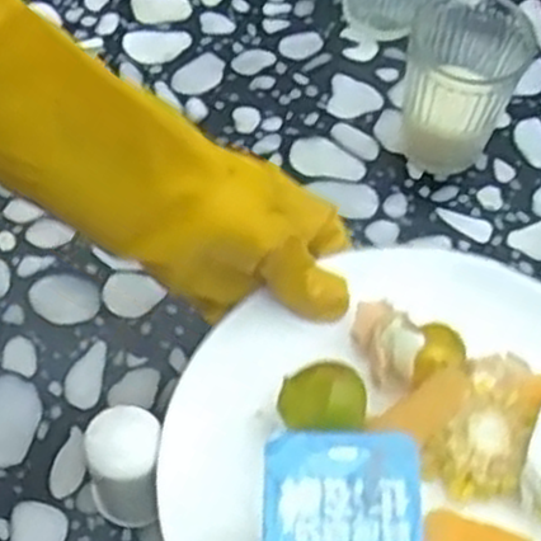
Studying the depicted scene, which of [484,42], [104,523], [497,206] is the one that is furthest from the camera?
[484,42]

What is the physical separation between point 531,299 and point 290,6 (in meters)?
0.318

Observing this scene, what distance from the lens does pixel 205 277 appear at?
1.513 feet

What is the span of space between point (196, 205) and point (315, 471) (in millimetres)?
124

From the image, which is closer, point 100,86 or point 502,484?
point 100,86

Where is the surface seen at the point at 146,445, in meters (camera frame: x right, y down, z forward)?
(-0.059, 0.083, 0.459)

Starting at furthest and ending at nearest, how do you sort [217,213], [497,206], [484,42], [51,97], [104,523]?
[484,42] → [497,206] → [104,523] → [217,213] → [51,97]

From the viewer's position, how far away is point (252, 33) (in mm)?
688

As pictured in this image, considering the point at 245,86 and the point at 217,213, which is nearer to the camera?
the point at 217,213

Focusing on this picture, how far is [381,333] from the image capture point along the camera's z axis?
1.534 ft

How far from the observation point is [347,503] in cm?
38.9

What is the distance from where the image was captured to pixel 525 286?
482 millimetres

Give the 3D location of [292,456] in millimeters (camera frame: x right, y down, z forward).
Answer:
(9, 76, 398)

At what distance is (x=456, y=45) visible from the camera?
69.1 centimetres

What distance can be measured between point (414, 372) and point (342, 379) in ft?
0.120

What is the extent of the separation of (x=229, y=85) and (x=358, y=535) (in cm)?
36.5

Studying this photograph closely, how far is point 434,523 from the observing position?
437 millimetres

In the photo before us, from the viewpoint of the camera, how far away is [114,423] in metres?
0.469

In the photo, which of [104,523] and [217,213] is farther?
[104,523]

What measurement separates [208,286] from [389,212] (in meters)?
0.188

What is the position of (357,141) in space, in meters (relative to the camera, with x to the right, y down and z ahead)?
(0.056, -0.082, 0.641)

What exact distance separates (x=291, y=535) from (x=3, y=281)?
0.276 meters

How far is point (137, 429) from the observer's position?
1.525 ft
